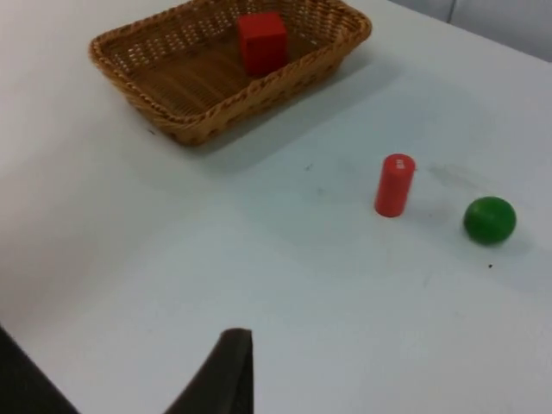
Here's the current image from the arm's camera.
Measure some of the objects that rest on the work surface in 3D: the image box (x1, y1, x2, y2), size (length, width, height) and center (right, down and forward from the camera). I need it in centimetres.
1. green ball: [463, 197, 517, 245]; [3.9, 3.1, 3.9]; [18.9, 1.7, 47.4] cm
2. red cylinder: [374, 154, 416, 217]; [2.7, 2.3, 6.1]; [10.9, -1.6, 48.9] cm

